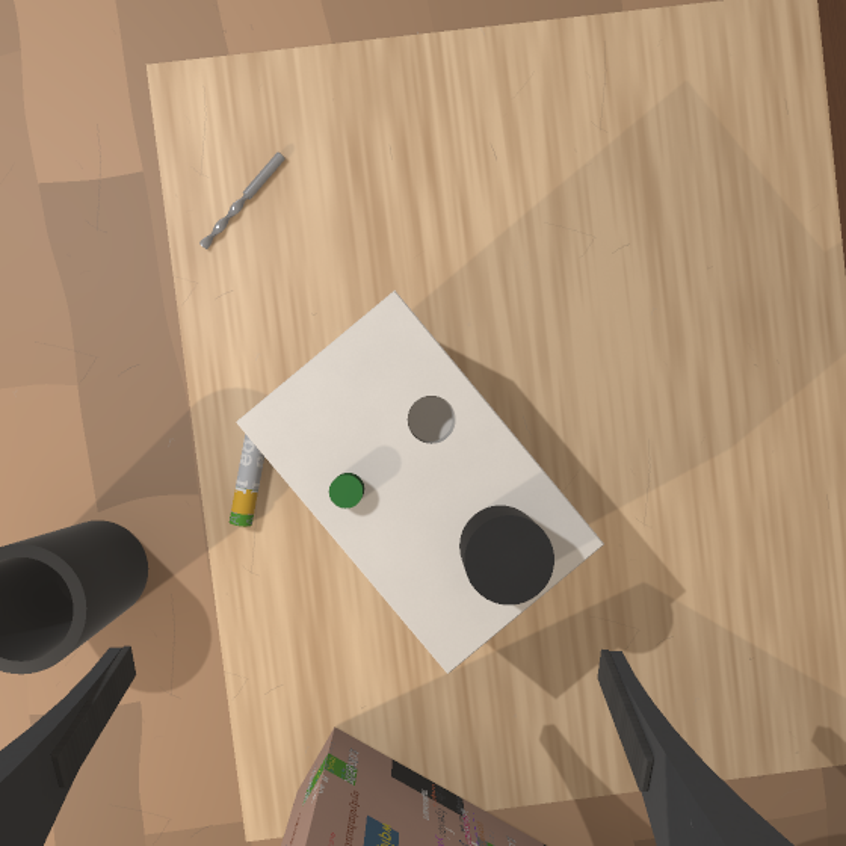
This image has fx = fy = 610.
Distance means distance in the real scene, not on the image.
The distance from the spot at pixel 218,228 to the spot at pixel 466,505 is 18 cm.
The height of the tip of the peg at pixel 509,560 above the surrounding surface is 2 cm.
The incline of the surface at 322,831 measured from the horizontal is 90 deg.
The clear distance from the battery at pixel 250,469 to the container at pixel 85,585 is 4 cm.
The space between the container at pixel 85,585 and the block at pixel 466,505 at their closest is 9 cm.
